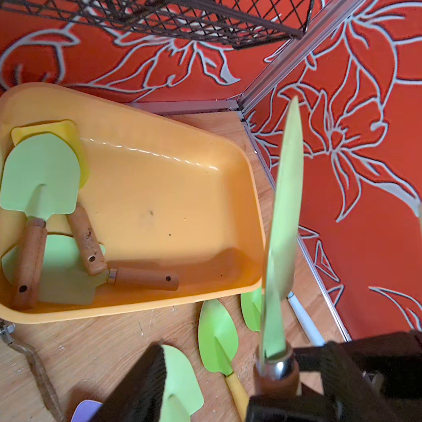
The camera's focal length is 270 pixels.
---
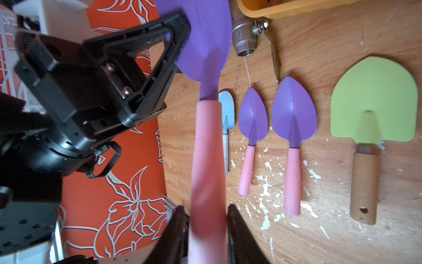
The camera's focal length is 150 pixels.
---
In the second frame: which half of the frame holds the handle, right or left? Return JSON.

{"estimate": "right"}

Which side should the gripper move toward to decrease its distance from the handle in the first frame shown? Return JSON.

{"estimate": "left"}

